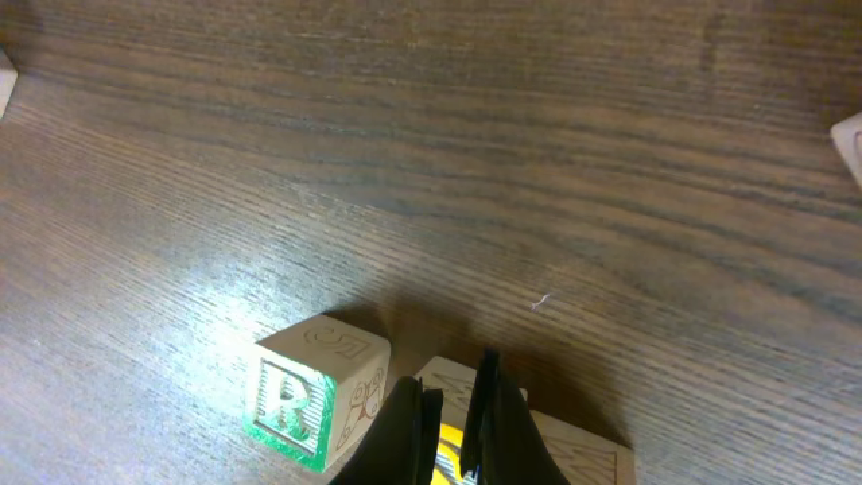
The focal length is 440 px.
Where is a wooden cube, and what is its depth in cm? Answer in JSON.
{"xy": [318, 364], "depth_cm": 11.9}
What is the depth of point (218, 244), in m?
0.167
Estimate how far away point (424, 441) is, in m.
0.079
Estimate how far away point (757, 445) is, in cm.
10.4
